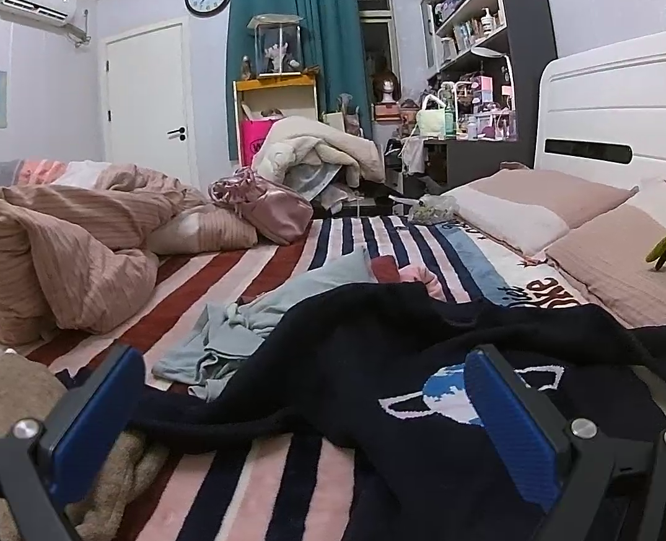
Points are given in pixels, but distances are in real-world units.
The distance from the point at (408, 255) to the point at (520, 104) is 0.982 m.
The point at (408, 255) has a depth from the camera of 0.978 m.
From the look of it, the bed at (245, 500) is 0.292 m from the camera.
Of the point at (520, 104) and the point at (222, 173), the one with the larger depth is the point at (222, 173).
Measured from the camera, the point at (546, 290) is 0.676 m away.
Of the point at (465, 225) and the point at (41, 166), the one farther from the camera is the point at (465, 225).
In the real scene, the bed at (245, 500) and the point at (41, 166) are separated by 1.108 m, point to point.
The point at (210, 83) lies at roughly 2.786 m from the camera.
